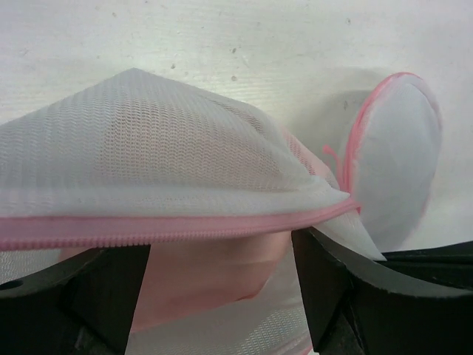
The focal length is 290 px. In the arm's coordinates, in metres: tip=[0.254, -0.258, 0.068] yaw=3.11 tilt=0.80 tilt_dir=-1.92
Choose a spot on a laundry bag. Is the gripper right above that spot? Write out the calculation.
Laundry bag: pixel (145, 158)
Spot straight below the gripper: (203, 207)
Error right in the image ~ -0.038 m
Error up in the image ~ 0.036 m
Image right, in the arm's axes = (cos(yaw), sin(yaw)) = (cos(3.11), sin(3.11)) = (-1.000, 0.032)
Image up, in the arm's axes = (-sin(yaw), cos(yaw)) = (-0.032, -1.000)
Move = error right * image right + error up * image up = -0.038 * (-1.000, 0.032) + 0.036 * (-0.032, -1.000) = (0.037, -0.037) m
Target = tip + move = (0.254, -0.258) + (0.037, -0.037) = (0.291, -0.295) m
Distance to move = sqrt(0.037**2 + (-0.037)**2) = 0.052 m
Lined up (within 0.02 m)? 0.052 >= 0.02, so no
